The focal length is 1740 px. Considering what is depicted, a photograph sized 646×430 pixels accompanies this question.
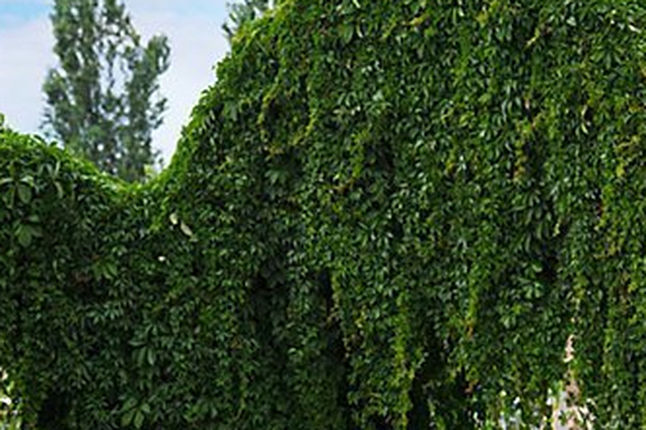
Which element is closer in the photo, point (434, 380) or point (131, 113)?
point (434, 380)

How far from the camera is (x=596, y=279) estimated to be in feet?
32.3

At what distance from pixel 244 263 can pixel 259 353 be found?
23.8 inches

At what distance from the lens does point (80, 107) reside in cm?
4150

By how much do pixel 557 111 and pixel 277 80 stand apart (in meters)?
2.05

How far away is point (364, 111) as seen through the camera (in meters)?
10.8

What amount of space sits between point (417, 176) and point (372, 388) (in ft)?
4.53

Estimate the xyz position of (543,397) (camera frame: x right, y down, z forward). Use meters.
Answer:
(1.31, 1.09, 10.32)

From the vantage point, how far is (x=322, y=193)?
36.3ft

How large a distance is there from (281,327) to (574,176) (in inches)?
96.2

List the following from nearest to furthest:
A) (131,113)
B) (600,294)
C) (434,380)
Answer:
(600,294) → (434,380) → (131,113)

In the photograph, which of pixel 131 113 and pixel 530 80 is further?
pixel 131 113

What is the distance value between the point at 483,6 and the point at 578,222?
1.47 meters

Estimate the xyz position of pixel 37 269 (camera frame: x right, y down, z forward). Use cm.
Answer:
(-186, 35, 1128)

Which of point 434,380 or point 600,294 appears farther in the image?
point 434,380

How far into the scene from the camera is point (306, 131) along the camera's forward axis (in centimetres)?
1108

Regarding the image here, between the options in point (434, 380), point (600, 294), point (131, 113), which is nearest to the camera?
point (600, 294)

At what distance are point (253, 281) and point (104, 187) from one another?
3.87ft

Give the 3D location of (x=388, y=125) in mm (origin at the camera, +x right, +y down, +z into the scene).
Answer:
(406, -558, 10825)

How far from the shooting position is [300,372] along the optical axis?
1127 cm

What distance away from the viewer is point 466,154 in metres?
10.4

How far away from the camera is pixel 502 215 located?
33.6ft

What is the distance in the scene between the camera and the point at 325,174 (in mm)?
11036
